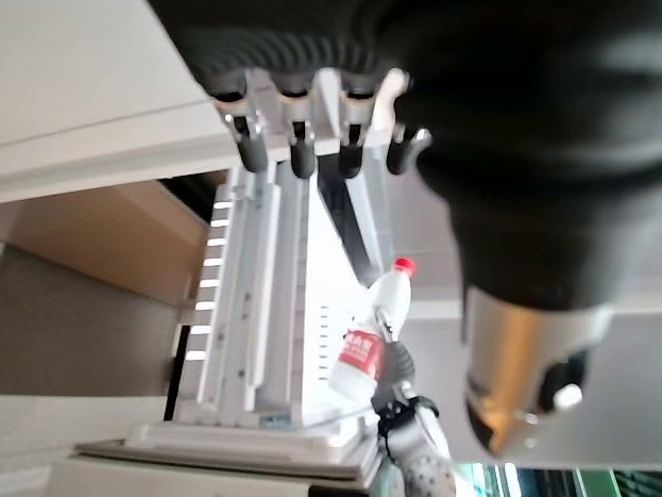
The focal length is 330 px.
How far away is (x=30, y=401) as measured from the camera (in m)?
0.706

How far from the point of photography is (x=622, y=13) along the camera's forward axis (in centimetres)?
4.1

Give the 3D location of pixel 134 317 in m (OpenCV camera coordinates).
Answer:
(-0.570, 0.202, 0.969)

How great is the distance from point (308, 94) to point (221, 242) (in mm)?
332

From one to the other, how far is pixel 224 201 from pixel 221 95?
37.8 cm

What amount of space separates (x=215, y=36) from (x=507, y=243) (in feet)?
0.246

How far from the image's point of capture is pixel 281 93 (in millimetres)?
142

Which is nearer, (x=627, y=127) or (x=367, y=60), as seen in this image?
(x=627, y=127)

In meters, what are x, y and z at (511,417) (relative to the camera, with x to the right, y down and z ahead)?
(0.053, 0.050, 0.094)

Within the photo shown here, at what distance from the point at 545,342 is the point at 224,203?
453 millimetres

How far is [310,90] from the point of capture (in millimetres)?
144

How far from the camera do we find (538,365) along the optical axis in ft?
0.259

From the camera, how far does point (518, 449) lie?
0.345ft

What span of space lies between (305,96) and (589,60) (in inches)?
4.52

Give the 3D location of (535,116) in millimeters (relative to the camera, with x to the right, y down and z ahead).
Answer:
(30, -20, 51)

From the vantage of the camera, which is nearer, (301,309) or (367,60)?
(367,60)

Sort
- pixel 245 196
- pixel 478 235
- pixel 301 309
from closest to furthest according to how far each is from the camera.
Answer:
pixel 478 235 < pixel 301 309 < pixel 245 196

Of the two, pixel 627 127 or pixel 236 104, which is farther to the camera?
pixel 236 104

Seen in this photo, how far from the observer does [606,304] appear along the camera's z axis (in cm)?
6.9

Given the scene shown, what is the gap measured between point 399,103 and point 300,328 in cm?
33.2

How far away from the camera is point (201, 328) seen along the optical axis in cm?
38.2

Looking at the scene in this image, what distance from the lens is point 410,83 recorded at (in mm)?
64

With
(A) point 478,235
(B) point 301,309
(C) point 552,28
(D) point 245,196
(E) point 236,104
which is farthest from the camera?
(D) point 245,196
